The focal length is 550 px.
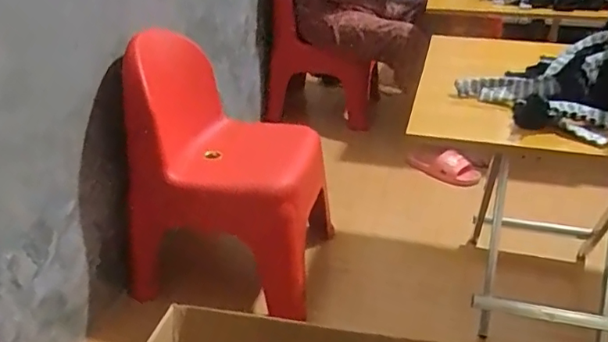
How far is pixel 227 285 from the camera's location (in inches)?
44.63

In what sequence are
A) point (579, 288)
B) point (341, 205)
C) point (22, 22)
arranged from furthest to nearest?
point (341, 205) → point (579, 288) → point (22, 22)

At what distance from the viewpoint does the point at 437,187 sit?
1.638 m

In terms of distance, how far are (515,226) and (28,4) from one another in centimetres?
111.9

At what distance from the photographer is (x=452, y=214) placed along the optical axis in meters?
1.627

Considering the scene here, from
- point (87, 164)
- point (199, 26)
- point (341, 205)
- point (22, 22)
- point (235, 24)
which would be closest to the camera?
point (22, 22)

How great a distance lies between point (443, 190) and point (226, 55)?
0.741 meters

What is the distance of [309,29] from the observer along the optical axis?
1757 millimetres

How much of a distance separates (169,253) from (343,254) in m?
0.423

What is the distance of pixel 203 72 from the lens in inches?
46.89

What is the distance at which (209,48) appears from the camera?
1.438m

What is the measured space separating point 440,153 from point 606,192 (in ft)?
1.509

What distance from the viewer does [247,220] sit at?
1.066 m

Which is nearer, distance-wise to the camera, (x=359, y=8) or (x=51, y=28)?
(x=51, y=28)

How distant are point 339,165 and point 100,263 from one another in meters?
0.867

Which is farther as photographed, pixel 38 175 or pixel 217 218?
pixel 217 218

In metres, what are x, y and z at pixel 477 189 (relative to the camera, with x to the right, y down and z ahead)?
(0.493, 0.052, 1.560)

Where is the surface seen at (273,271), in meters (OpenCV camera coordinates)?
(-0.061, 0.200, 1.095)

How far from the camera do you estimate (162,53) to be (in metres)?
1.096

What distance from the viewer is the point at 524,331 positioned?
3.492 ft

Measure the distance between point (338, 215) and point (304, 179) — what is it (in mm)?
599

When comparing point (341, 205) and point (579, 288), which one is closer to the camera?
point (579, 288)

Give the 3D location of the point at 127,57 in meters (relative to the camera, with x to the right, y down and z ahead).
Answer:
(-0.328, -0.212, 1.024)
